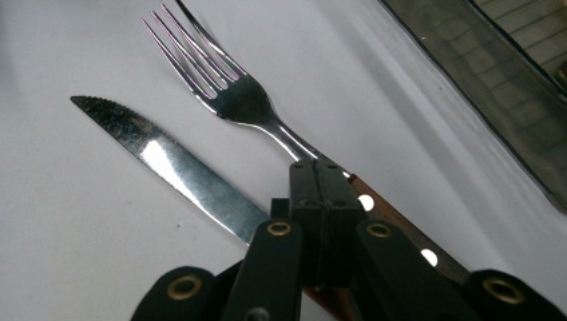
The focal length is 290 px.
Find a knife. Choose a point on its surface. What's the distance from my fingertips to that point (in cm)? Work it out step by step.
Where the fingertips would meet: at (306, 182), depth: about 11.2 cm
Knife: at (170, 161), depth: about 11.7 cm
Ahead = object depth - fingertip depth = 11.7 - 11.2 = 0.5 cm
Right of the fingertips: about -5.4 cm
Down from the fingertips: about -0.8 cm
Distance = sqrt(ahead^2 + right^2 + down^2) = sqrt(0.5^2 + (-5.4)^2 + (-0.8)^2) = 5.5 cm
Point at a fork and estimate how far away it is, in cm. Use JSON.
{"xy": [225, 88], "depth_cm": 12.8}
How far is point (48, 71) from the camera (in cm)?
13.2
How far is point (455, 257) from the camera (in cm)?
10.4
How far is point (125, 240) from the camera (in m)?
0.106
